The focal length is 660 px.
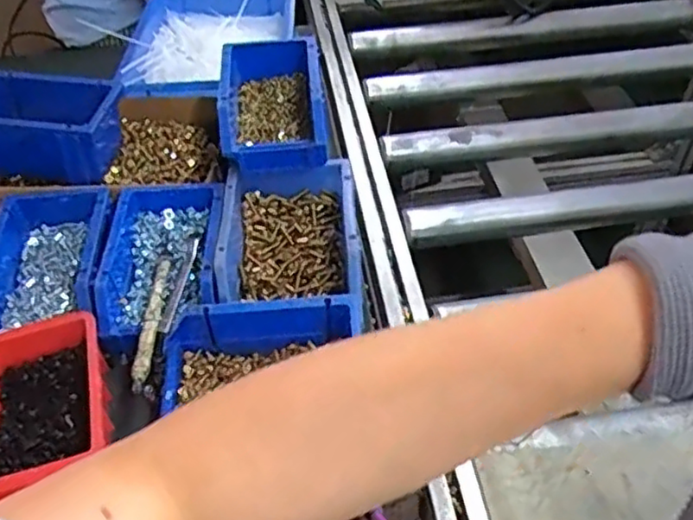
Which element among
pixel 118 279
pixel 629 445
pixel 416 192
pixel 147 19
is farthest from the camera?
pixel 416 192

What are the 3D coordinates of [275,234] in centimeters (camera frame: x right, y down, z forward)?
(-7.0, -2.5, 65.3)

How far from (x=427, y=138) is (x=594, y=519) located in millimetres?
529

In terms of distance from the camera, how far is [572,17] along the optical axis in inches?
43.80

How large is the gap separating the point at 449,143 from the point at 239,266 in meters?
0.384

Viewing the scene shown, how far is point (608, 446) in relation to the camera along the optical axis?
0.543 metres

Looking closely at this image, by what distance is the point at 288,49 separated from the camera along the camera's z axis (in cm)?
75.6

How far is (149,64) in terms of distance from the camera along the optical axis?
2.765 ft

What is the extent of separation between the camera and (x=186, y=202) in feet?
2.155

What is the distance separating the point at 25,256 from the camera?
631 millimetres

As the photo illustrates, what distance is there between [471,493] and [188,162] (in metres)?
0.446

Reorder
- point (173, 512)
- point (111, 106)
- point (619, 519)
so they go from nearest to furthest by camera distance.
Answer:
1. point (173, 512)
2. point (619, 519)
3. point (111, 106)

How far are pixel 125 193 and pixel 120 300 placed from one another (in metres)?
0.112

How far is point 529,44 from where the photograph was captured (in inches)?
44.72

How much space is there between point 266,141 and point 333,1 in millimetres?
578

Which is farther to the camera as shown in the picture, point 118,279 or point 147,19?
point 147,19

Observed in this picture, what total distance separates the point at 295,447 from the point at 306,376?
2.7 centimetres

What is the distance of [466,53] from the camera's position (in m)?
1.138

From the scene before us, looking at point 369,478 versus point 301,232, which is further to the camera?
point 301,232

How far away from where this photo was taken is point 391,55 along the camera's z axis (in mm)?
1088

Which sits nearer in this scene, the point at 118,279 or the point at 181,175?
the point at 118,279

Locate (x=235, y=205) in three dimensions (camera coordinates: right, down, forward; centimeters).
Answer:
(-10.6, -5.2, 63.4)

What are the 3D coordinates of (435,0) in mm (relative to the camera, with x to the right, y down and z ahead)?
(153, -448, 1157)
